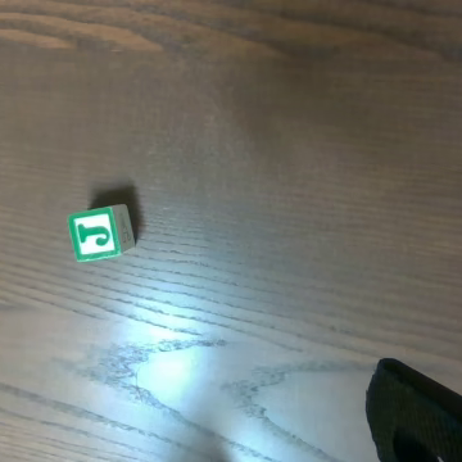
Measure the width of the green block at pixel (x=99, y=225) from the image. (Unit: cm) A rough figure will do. I'd estimate 4 centimetres.
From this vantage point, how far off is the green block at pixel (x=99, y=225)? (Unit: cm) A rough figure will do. Roughly 25 centimetres.
